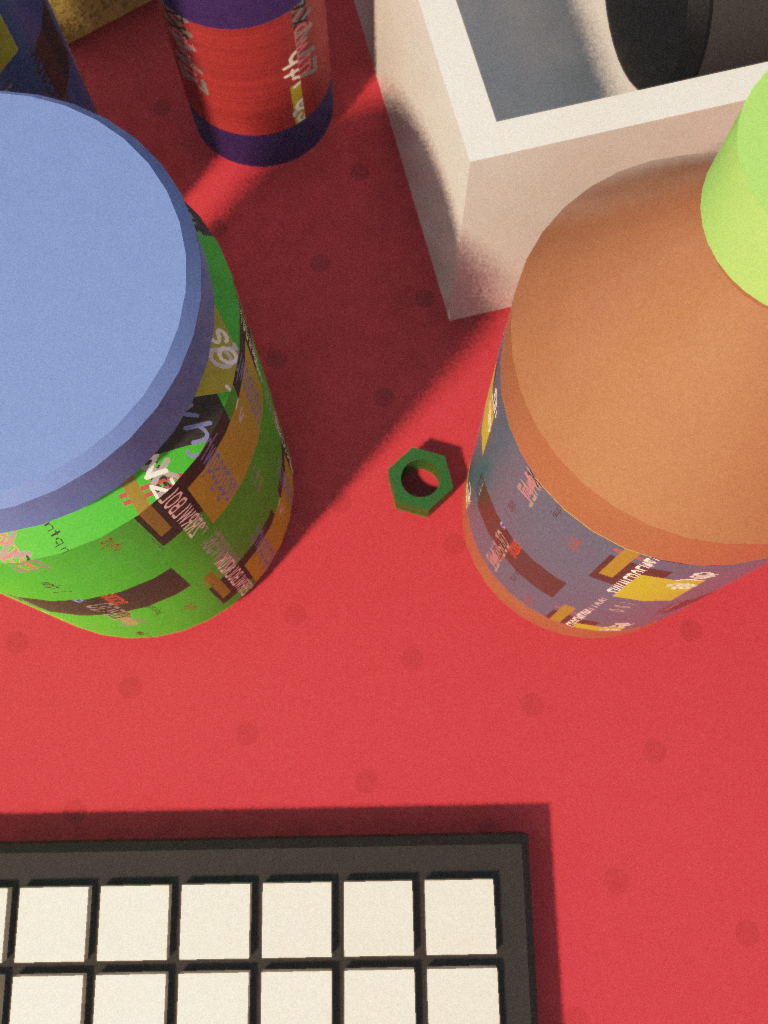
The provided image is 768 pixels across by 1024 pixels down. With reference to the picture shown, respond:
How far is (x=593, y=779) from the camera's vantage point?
0.239 meters

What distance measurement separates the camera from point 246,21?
0.762 feet

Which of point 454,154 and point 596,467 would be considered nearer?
point 596,467

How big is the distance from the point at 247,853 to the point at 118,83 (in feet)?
0.778

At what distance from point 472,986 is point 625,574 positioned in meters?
0.107

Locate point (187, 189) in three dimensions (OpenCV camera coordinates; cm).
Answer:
(-6.1, -10.0, 28.6)

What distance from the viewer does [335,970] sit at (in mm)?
215

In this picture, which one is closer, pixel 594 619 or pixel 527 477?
pixel 527 477

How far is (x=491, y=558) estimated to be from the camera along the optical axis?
0.754 ft

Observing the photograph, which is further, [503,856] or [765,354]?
[503,856]

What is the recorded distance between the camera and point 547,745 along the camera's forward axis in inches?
9.52

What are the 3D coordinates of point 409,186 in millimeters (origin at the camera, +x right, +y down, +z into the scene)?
(8, -100, 286)

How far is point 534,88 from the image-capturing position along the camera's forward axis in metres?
0.291

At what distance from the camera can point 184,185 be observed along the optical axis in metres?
0.287

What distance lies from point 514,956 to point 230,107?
235 mm

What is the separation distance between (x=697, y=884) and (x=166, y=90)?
27.9 centimetres

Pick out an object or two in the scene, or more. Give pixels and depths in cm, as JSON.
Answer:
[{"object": "nut", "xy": [424, 463], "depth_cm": 25.6}]

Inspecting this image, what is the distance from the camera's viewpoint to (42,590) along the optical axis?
17.8 cm
